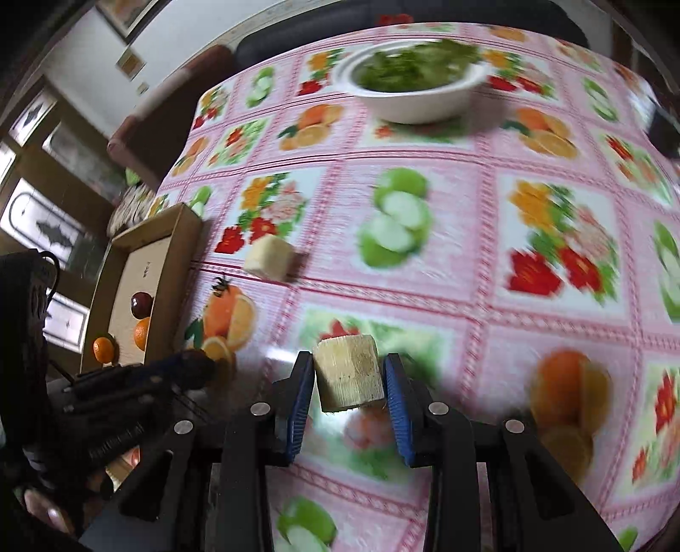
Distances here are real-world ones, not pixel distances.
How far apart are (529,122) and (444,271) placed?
192mm

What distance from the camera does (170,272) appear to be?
8.06 inches

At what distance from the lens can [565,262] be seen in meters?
0.123

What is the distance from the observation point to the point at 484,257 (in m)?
0.144

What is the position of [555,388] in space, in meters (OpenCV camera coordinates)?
(0.115, 0.053, 0.103)

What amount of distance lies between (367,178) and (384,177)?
14mm

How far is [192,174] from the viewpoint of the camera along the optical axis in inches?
12.31

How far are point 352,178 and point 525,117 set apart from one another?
7.50 inches

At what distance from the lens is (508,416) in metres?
0.109

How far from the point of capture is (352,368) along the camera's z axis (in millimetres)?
108

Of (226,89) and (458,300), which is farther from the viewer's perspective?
(226,89)

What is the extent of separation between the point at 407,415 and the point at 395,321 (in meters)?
0.078

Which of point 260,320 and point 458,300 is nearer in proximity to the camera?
point 458,300

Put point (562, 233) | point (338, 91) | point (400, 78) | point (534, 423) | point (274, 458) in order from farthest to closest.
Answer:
point (338, 91) → point (400, 78) → point (562, 233) → point (534, 423) → point (274, 458)

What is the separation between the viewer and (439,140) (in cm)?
18.6

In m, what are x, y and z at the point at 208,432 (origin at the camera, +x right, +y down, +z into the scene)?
(-0.046, 0.046, 0.069)

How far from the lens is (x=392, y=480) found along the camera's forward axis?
0.116 m

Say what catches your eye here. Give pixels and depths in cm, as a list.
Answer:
- brown armchair [169,106]: 84.7 cm
- pale yellow fruit chunk [347,377]: 10.7 cm
